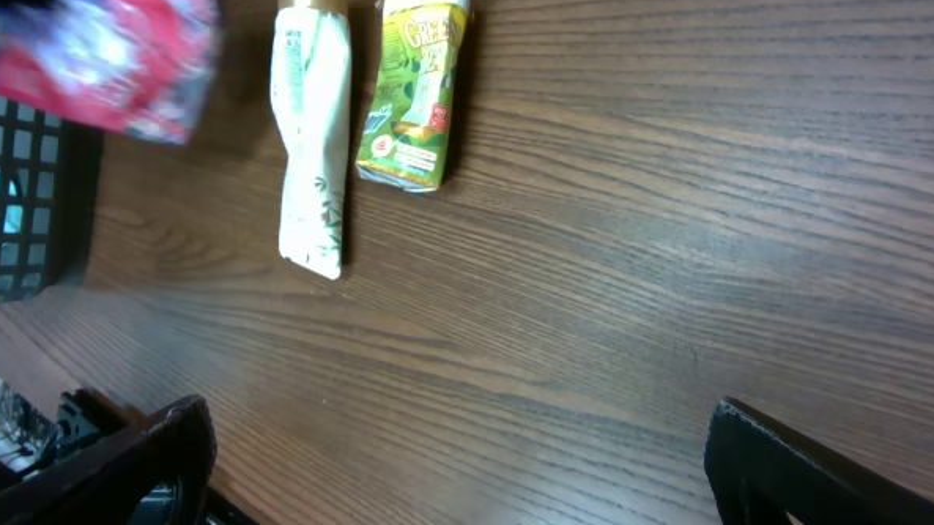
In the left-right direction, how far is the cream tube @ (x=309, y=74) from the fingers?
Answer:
Something like 104 mm to the left.
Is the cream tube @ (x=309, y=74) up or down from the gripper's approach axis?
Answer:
Move the gripper up.
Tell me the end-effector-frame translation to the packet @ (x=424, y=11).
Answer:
Move 22 mm to the left, 68 mm up and 269 mm forward.
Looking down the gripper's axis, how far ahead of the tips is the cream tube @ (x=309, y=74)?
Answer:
I'd say 297 mm.
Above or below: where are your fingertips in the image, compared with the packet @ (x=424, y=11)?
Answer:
In the image, the fingertips are below the packet @ (x=424, y=11).
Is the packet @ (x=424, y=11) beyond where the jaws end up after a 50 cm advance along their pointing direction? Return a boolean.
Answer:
false
